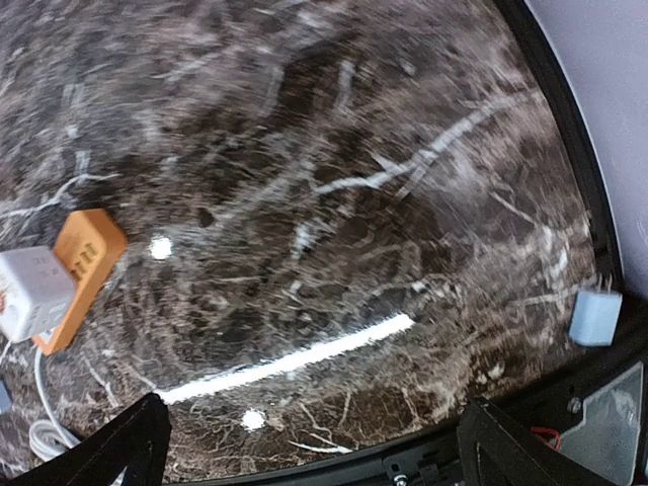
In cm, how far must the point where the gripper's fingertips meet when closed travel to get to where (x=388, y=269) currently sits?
17.2

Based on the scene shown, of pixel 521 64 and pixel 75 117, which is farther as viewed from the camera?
pixel 75 117

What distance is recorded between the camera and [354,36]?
232 millimetres

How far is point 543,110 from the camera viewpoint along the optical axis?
8.84 inches

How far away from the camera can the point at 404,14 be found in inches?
8.89

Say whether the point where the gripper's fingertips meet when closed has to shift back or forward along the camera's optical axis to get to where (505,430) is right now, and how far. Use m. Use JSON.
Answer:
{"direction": "back", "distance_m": 0.024}

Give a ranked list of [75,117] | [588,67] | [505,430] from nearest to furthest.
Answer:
[505,430], [588,67], [75,117]

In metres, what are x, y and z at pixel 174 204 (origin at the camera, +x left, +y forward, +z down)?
(0.112, 0.263, -0.032)

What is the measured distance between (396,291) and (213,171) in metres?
0.167

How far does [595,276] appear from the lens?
0.237 meters

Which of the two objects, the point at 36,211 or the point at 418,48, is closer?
the point at 418,48

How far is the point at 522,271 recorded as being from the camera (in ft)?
0.798

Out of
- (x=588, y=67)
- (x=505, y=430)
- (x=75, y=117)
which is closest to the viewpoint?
(x=505, y=430)

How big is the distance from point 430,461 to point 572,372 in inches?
6.21

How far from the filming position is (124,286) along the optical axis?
0.910 feet

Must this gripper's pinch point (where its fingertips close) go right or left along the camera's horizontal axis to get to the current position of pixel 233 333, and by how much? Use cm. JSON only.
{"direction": "left", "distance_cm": 6.7}

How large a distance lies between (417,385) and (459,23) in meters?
0.297

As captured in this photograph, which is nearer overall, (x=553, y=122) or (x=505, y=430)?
(x=505, y=430)

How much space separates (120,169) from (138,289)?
105mm

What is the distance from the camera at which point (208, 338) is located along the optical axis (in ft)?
0.903

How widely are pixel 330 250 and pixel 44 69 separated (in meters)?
0.355

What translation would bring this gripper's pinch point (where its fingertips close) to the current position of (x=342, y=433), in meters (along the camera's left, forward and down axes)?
(-0.024, 0.182, 0.116)

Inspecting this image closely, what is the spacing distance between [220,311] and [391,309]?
0.135 m

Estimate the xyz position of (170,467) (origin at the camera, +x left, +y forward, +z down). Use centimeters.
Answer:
(15.7, 30.3, 24.4)

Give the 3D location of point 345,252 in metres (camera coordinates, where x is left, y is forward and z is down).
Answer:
(-0.023, 0.255, 0.006)

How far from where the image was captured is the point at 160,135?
256mm

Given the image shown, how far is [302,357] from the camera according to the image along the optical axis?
0.269 metres
